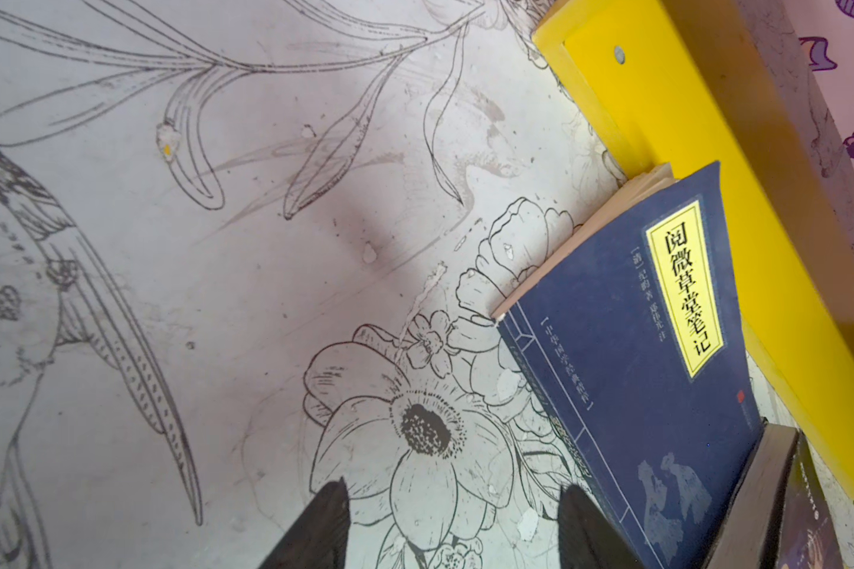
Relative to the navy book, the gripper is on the left.
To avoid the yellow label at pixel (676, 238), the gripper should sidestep left.
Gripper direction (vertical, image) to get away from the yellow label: down.
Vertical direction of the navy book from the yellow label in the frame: down
